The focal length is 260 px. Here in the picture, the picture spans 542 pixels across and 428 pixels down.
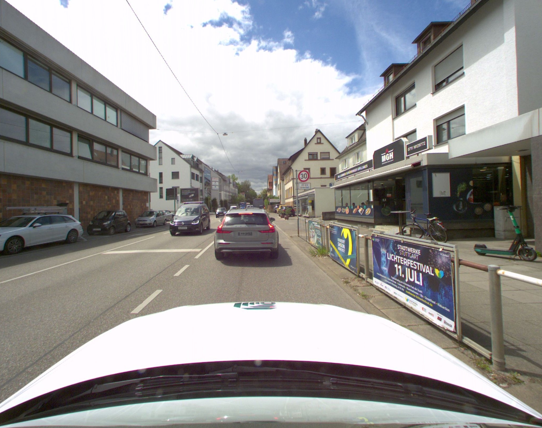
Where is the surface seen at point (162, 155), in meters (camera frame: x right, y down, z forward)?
(-23.92, -12.55, 53.71)

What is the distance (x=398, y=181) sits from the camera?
547 inches

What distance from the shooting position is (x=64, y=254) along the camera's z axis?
888 cm

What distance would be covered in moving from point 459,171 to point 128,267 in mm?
11418

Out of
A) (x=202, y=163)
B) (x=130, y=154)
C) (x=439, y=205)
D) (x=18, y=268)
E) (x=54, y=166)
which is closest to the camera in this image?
(x=18, y=268)

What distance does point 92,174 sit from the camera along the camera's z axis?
17898mm

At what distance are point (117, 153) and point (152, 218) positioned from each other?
6865 mm

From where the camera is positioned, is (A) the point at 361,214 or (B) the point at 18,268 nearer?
(B) the point at 18,268

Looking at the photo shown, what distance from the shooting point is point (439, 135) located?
13.6m

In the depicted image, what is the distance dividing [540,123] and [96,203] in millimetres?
23803

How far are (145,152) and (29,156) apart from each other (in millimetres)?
12986

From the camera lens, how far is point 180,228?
14.1 meters

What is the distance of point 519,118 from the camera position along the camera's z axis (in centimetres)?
696

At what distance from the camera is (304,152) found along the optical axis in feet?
138

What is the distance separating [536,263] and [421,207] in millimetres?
4354

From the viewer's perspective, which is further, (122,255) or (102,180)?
(102,180)

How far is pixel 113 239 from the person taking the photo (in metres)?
13.1

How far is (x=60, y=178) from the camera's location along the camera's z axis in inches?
591

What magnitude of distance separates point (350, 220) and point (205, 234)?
9.69 m

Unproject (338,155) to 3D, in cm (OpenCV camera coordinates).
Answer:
(1090, -954, 4242)

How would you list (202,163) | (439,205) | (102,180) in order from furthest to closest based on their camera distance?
(202,163) → (102,180) → (439,205)

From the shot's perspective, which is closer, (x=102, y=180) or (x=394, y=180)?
(x=394, y=180)

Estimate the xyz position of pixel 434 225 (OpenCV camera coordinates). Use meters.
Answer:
(5.68, 0.40, 9.52)
